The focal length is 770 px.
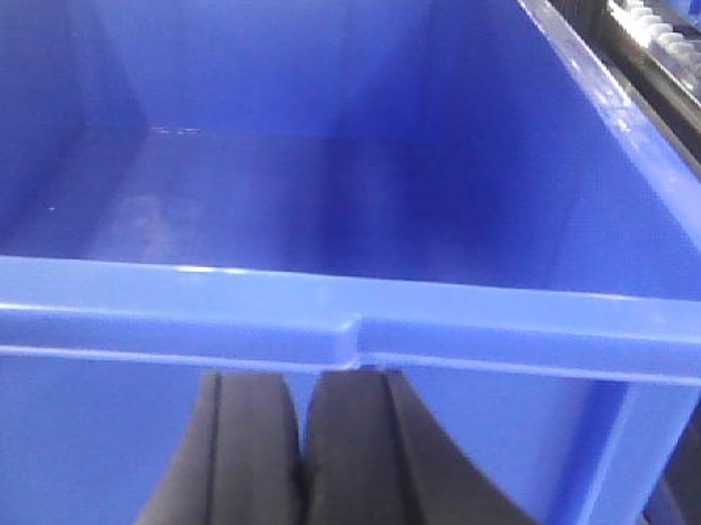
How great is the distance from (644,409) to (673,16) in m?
0.963

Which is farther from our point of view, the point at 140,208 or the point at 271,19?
the point at 271,19

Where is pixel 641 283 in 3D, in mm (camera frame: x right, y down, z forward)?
(99, 7, 272)

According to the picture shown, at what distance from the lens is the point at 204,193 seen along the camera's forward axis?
567 millimetres

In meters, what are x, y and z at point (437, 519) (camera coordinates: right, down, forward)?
(0.010, 0.029, 0.090)

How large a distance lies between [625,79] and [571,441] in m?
0.710

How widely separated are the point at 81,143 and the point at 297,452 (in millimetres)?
573

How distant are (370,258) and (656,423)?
0.295 meters

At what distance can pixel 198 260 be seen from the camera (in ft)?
1.617

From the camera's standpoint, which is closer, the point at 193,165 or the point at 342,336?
the point at 342,336

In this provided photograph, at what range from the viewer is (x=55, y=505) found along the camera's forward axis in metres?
0.248

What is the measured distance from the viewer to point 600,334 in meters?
0.200

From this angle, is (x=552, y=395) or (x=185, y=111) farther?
(x=185, y=111)

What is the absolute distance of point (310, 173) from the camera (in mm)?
604

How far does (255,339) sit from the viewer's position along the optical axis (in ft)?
0.639

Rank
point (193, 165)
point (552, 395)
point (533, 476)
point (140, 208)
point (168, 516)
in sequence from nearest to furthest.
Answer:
point (168, 516), point (552, 395), point (533, 476), point (140, 208), point (193, 165)

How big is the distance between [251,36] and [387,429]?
21.87 inches

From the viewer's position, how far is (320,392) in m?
0.109

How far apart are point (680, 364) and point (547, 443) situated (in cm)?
5.0

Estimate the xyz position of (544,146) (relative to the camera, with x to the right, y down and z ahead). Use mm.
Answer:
(95, -57, 385)

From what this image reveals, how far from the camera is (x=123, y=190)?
0.562 meters

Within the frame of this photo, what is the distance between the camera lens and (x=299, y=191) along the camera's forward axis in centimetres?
58.0

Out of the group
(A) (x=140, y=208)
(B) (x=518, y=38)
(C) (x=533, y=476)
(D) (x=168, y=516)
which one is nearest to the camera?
(D) (x=168, y=516)
